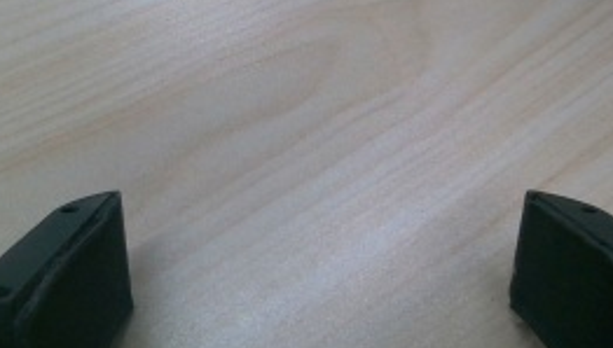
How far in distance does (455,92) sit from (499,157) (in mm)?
22

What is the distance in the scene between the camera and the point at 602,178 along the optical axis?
13.0 cm

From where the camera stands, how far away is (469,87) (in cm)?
14.2

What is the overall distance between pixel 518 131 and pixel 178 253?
3.59 inches

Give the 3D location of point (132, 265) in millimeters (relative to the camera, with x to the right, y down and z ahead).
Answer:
(-39, 21, 112)

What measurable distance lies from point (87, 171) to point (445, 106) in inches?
3.70

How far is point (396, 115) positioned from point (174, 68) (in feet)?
0.203

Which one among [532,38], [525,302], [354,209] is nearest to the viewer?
[525,302]

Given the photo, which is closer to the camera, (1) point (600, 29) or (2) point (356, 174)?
(2) point (356, 174)

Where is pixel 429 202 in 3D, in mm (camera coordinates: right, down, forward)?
(29, 7, 125)

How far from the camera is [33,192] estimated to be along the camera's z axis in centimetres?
11.9

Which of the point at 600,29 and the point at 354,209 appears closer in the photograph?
the point at 354,209

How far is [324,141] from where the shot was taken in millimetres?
131

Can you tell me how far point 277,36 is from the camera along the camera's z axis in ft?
0.485

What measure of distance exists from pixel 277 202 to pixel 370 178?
24mm

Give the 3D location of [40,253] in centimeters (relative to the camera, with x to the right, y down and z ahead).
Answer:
(-3.8, 1.1, 6.9)

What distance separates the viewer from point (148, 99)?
0.134 meters

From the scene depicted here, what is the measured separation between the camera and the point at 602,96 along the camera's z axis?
5.64 inches

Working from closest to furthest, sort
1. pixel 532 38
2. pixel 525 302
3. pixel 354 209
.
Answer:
1. pixel 525 302
2. pixel 354 209
3. pixel 532 38

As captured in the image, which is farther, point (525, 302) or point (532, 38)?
point (532, 38)

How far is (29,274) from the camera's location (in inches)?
2.52

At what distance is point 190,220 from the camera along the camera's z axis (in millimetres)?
118
